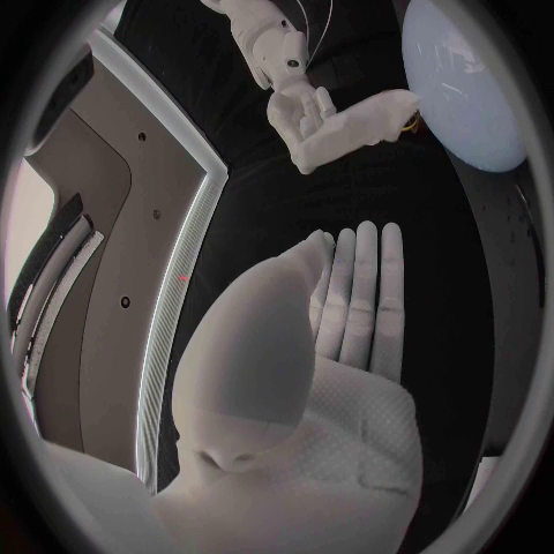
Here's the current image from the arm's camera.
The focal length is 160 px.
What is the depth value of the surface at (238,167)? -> About 1660 millimetres
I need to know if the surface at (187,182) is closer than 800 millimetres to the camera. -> Nope
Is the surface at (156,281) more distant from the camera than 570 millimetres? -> Yep
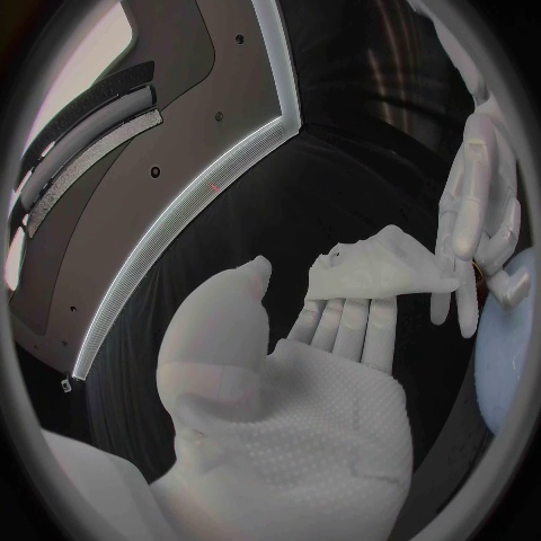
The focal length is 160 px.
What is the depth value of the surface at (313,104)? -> About 1190 millimetres
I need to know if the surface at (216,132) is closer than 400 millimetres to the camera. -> Nope
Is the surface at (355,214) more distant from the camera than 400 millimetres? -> Yep
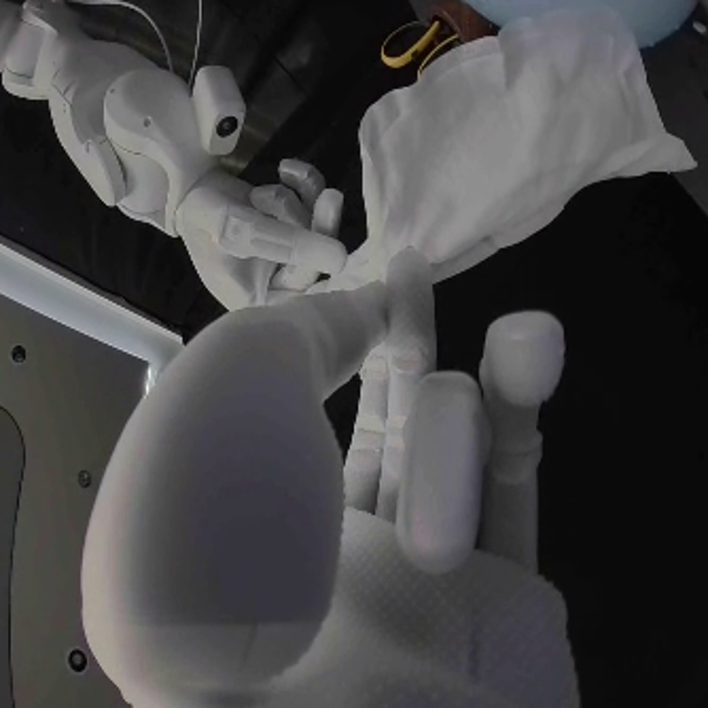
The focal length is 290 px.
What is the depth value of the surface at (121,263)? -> About 1192 millimetres
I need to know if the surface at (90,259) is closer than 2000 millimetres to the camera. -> Yep
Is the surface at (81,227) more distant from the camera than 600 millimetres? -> Yep
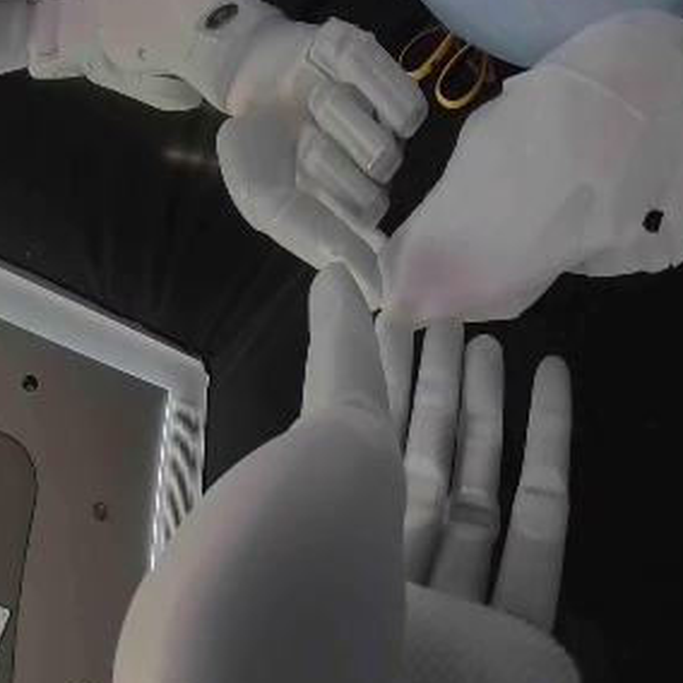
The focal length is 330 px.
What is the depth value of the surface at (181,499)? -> About 1326 millimetres
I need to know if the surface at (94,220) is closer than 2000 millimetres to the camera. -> Yep
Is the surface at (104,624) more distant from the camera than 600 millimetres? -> Yep
